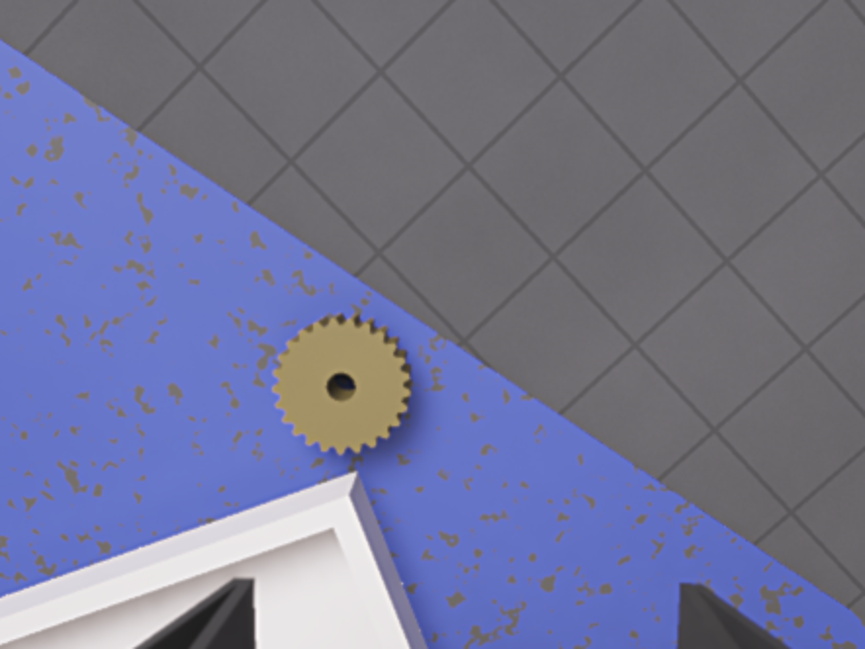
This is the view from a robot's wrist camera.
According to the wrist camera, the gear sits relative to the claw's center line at 0.8 inches up.
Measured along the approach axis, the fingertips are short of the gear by 2.6 inches.
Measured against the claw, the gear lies left.
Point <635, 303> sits 3.9 inches from the gripper's fingertips.
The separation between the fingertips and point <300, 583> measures 3.6 inches.
